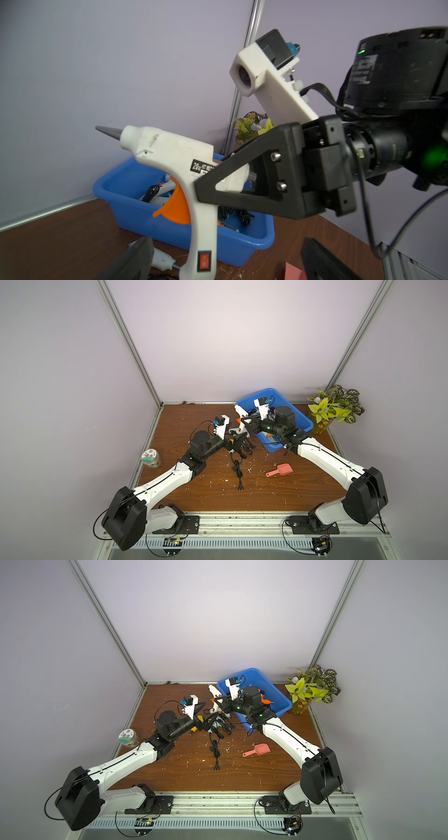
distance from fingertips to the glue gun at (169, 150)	7 cm
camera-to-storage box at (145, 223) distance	35 cm
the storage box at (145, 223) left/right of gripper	left
